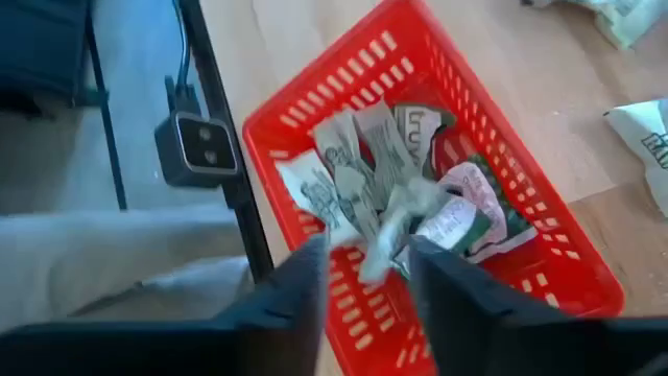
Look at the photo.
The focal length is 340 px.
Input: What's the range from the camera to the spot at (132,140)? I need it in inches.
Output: 68.1 in
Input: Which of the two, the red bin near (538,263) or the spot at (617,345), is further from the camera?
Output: the red bin near (538,263)
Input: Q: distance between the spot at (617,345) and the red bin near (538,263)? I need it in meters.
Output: 0.145 m
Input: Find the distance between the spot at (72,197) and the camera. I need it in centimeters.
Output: 197.9 cm
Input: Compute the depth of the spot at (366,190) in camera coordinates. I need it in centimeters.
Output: 19.2 cm
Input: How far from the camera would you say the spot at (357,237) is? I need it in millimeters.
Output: 178 mm
